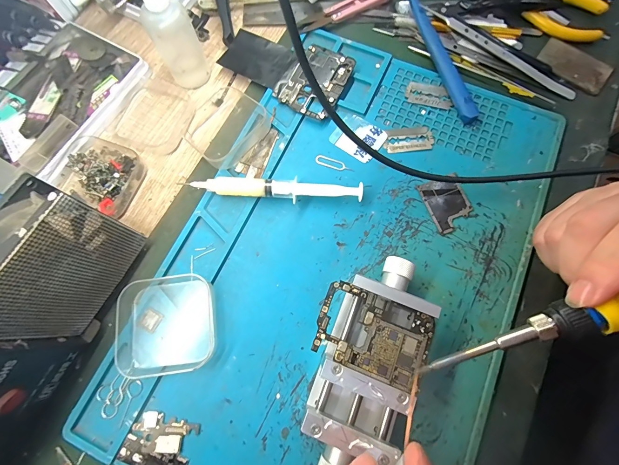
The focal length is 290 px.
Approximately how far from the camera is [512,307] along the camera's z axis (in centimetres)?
21.1

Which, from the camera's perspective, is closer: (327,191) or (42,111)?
(327,191)

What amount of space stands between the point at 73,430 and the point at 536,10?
504mm

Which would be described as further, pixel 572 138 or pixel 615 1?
pixel 615 1

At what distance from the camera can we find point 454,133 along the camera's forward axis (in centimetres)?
25.0

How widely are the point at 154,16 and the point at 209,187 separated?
0.421ft

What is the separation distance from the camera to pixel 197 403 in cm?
19.6

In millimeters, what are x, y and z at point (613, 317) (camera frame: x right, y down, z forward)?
(142, 40, 137)

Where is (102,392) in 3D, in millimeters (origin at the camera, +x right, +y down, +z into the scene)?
(-142, 109, 200)

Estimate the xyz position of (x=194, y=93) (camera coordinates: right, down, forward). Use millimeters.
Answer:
(-106, -128, 269)

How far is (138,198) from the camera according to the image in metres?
0.24

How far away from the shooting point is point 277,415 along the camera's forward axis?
7.69 inches

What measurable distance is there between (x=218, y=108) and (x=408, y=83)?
174 millimetres

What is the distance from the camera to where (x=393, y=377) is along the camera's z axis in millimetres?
174

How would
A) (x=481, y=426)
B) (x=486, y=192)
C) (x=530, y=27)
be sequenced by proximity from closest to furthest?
(x=481, y=426), (x=486, y=192), (x=530, y=27)

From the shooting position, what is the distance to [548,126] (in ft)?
0.81

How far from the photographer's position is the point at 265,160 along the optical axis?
0.24 meters

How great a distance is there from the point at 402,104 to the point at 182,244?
221 mm

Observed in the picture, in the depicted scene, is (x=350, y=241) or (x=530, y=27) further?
(x=530, y=27)

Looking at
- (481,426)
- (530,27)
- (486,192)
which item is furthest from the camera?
(530,27)

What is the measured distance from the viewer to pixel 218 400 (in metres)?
0.20

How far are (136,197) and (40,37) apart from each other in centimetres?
16.9
